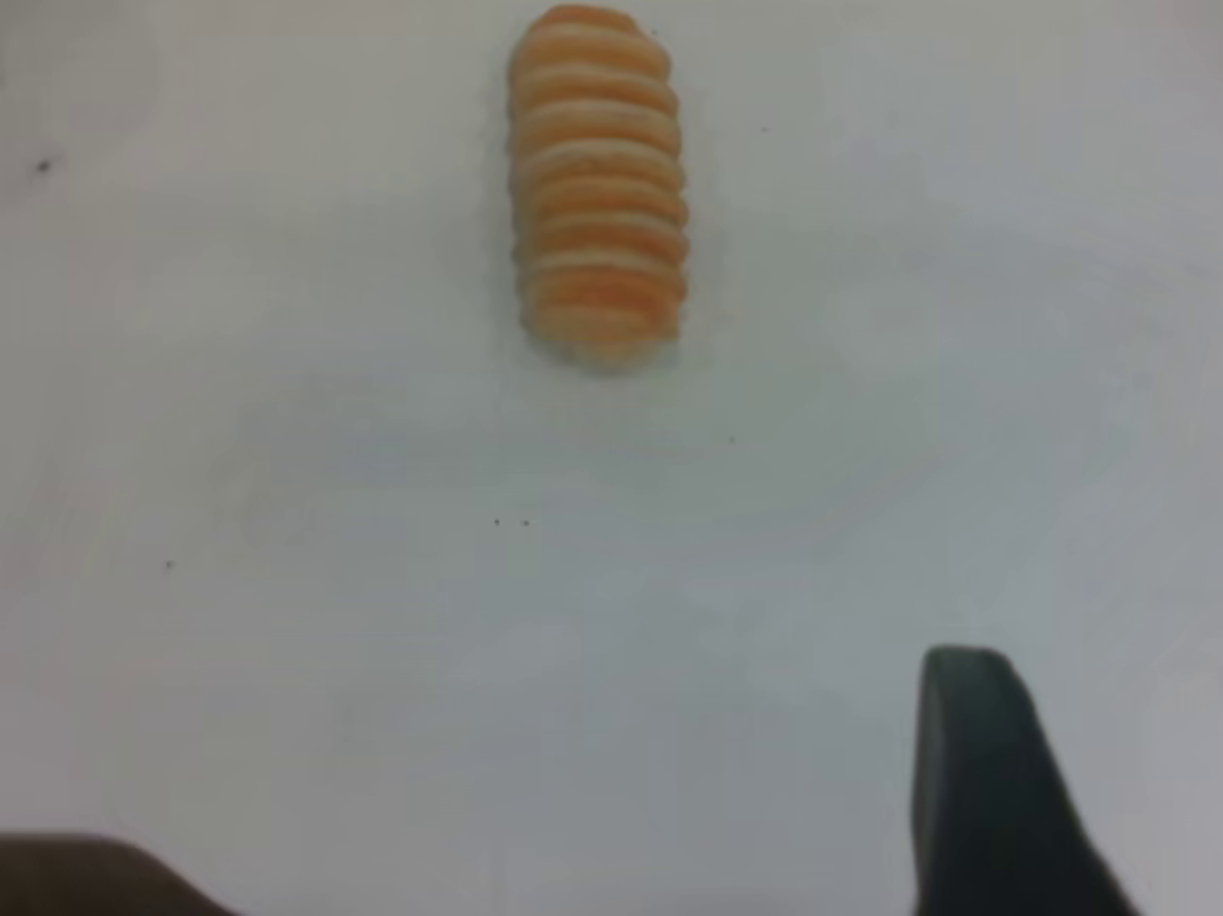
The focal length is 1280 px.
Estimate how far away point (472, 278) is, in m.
0.49
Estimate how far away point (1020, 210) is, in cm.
51.5
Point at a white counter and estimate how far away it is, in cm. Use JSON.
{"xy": [1016, 282], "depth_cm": 50.0}
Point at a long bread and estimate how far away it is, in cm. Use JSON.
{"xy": [604, 197], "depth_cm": 45.6}
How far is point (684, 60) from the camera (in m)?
0.54
